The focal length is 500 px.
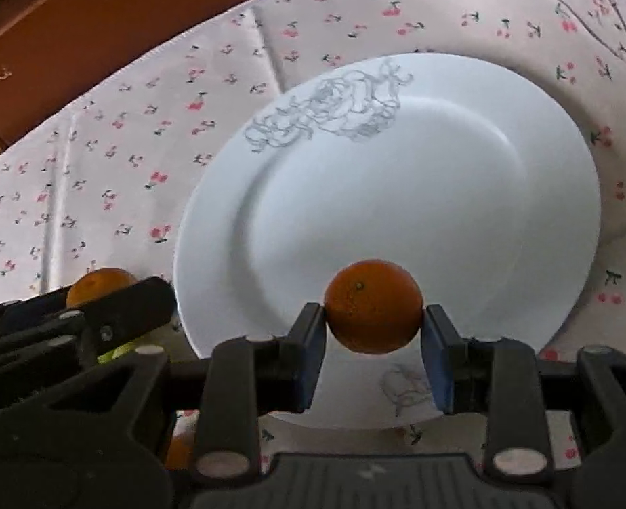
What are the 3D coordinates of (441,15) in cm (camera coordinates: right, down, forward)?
(8.4, -15.9, 30.2)

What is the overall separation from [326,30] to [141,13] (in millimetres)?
173

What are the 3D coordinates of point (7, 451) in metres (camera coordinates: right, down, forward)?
(-0.043, 0.028, 0.058)

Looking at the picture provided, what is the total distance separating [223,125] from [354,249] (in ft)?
0.487

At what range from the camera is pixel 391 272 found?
0.140 m

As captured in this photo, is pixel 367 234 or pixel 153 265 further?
pixel 153 265

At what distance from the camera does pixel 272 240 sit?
257 mm

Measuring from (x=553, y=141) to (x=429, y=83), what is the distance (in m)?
0.082

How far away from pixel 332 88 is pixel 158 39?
0.217 meters

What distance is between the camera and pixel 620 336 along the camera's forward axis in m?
0.167

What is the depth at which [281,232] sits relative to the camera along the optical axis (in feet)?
0.845

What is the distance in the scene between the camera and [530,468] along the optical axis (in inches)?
2.20

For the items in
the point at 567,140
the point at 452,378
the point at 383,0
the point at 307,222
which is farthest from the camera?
the point at 383,0

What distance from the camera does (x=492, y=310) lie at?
19.0cm

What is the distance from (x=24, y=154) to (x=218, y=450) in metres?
0.466

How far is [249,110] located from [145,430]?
0.283 meters

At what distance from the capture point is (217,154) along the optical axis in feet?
1.038

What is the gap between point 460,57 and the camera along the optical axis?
257mm

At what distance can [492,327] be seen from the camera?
18.4cm

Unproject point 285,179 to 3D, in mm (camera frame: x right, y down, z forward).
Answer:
(-15, -41, 275)

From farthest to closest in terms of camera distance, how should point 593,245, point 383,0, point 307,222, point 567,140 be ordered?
point 383,0, point 307,222, point 567,140, point 593,245

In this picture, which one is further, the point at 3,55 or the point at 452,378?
the point at 3,55

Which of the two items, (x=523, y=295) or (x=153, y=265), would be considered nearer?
(x=523, y=295)
